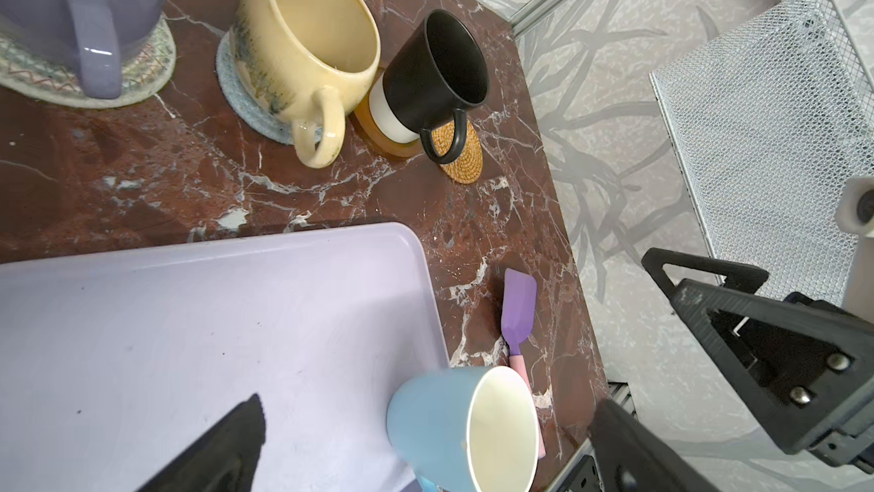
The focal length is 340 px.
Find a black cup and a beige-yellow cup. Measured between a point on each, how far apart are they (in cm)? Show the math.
Black cup: at (436, 75), depth ~ 28.7 cm
Beige-yellow cup: at (312, 8), depth ~ 26.8 cm
Offset in the image plane ~ 10.7 cm
Depth offset = 28.7 - 26.8 = 1.9 cm
Total distance = sqrt(offset in the image plane**2 + depth offset**2) = sqrt(10.7**2 + 1.9**2) = 10.9 cm
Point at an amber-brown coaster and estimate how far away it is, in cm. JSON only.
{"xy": [466, 170], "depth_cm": 46.0}
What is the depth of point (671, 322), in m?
0.594
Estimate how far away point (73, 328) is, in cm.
18.2
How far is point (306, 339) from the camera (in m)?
0.264
